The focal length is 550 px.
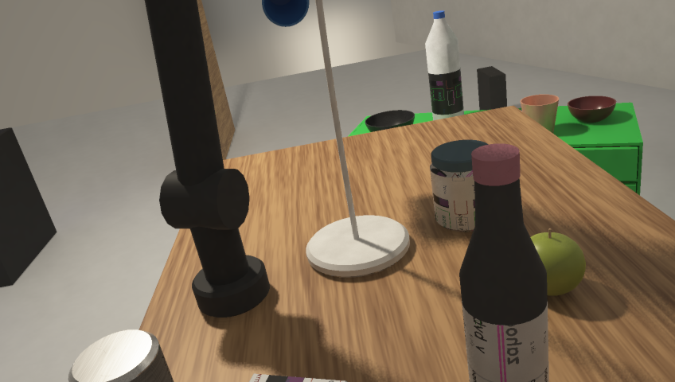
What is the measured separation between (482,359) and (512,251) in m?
0.090

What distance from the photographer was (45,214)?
97.46 inches

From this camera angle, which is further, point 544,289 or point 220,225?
point 220,225

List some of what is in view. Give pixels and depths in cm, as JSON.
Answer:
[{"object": "jar", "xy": [454, 185], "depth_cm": 69.4}, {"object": "bottle", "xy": [503, 278], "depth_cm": 36.9}]

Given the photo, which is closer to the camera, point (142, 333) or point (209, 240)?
point (142, 333)

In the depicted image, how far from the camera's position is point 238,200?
0.620 meters

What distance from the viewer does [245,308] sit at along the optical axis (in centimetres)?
63.9

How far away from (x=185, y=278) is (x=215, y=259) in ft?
0.448

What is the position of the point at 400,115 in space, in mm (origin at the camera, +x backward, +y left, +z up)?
(-1603, -183, 218)

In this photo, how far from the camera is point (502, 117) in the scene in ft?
3.603

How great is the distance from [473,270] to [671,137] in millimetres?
2380

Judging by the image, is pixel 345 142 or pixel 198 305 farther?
pixel 345 142

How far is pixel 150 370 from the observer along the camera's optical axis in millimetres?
403

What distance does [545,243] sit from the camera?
1.832 feet

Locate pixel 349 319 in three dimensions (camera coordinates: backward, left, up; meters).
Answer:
(-0.600, -0.013, -0.139)

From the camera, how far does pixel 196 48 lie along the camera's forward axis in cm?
57.0

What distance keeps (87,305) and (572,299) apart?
1.765 m

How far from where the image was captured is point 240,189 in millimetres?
625
